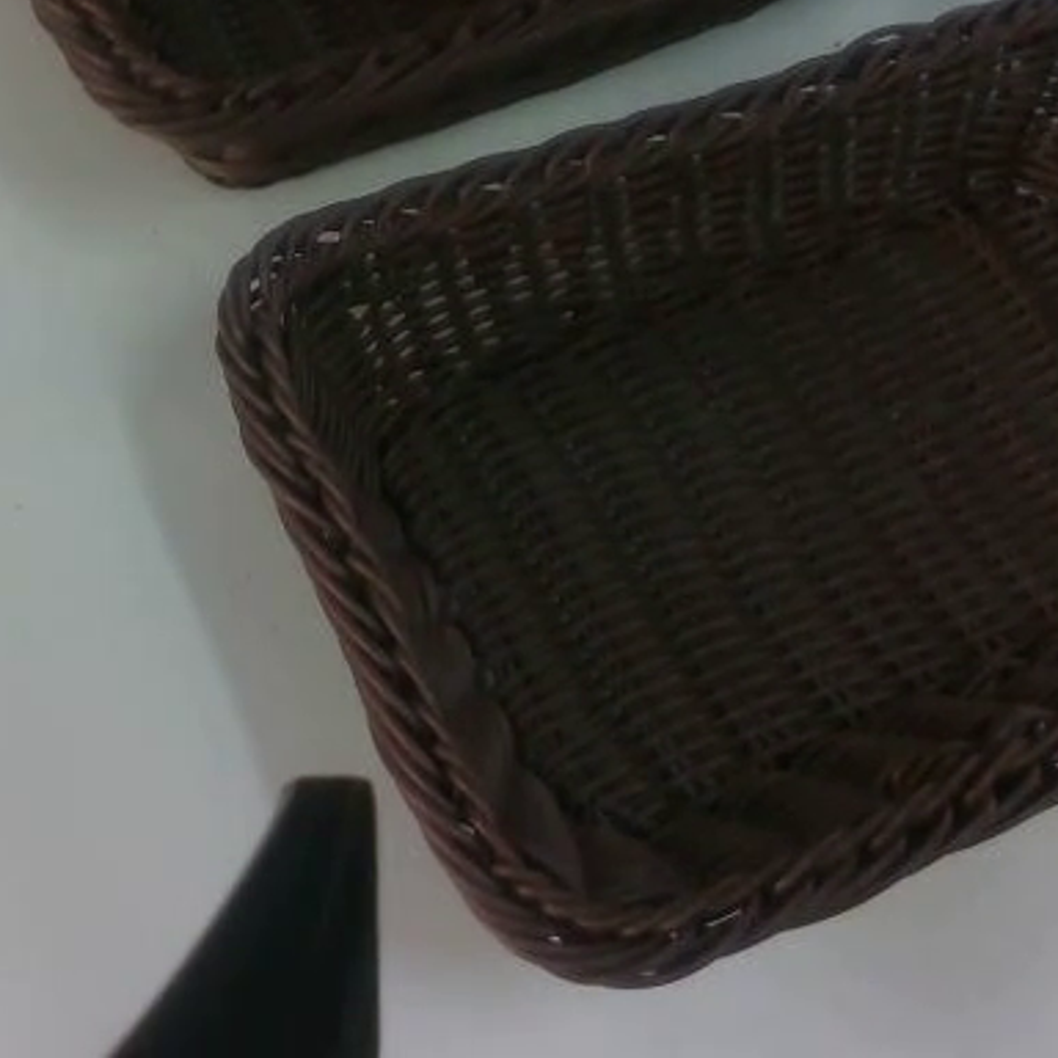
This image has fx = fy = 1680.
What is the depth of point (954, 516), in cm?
44.7
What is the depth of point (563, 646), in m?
0.418
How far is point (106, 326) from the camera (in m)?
0.463
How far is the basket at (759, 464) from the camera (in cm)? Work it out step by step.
Physical span ≈ 19.6 cm
Opposite edges: (702, 102), (941, 856)
Apparent span = √((941 - 702)² + (856 - 102)²) = 791 px
Distance = focal length · physical span / apparent span = 1680 · 19.6 / 791 = 41.6 cm
